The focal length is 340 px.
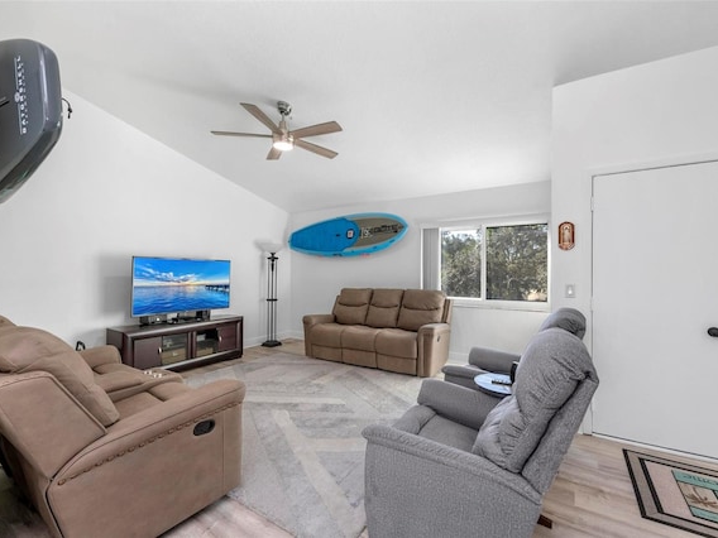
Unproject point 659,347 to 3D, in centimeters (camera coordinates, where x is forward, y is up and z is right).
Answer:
(229, -55, 209)

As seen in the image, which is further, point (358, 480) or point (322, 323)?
point (322, 323)

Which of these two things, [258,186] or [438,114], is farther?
[258,186]

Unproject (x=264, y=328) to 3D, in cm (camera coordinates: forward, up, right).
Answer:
(583, -100, -155)

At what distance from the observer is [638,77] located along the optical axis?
2321 millimetres

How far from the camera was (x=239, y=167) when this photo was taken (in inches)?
189

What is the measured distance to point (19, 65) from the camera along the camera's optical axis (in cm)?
154

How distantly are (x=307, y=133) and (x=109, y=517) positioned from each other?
2.75 metres

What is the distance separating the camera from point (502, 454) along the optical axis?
47.5 inches

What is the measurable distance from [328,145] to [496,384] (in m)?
3.07

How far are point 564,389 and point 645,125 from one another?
7.59 feet

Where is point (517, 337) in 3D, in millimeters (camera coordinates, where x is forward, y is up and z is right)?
(4093, -838, 1937)

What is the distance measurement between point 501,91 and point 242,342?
4.25 m

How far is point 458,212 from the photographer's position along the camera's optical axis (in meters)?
4.64

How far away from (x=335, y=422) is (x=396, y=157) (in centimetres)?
287

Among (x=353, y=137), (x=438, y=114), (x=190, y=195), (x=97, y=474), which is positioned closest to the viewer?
(x=97, y=474)

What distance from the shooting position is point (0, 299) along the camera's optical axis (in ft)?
11.0

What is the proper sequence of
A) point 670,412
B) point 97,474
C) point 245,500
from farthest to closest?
point 670,412, point 245,500, point 97,474

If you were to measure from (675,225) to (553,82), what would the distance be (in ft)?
4.44

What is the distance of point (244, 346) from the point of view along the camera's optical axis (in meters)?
5.43

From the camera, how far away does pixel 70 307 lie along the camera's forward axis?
3771mm

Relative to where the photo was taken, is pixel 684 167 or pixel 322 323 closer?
pixel 684 167

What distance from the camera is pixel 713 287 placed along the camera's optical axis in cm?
213
